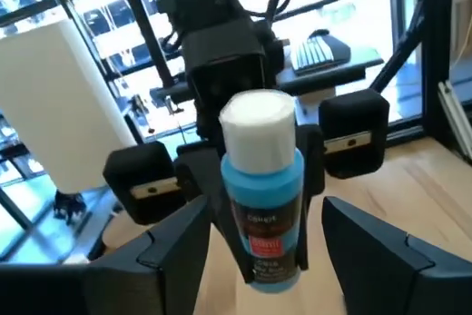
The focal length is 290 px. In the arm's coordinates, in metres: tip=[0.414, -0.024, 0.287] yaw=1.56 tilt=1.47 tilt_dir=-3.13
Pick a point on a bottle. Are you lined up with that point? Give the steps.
Bottle: at (259, 200)
Where the gripper would land if lowered vertically: (266, 208)
Error right in the picture: about -0.002 m
Error up in the picture: about 0.000 m
Picture right, in the arm's axes = (cos(yaw), sin(yaw)) = (cos(1.56), sin(1.56)) = (0.011, 1.000)
Picture up, in the arm's axes = (-sin(yaw), cos(yaw)) = (-1.000, 0.011)
Move = error right * picture right + error up * picture up = -0.002 * (0.011, 1.000) + 0.000 * (-1.000, 0.011) = (0.000, -0.002) m
Goal = tip + move = (0.414, -0.024) + (0.000, -0.002) = (0.414, -0.026) m
Length of the move = sqrt(0.000^2 + (-0.002)^2) = 0.002 m
Lined up (within 0.02 m)? 0.002 < 0.02, so yes
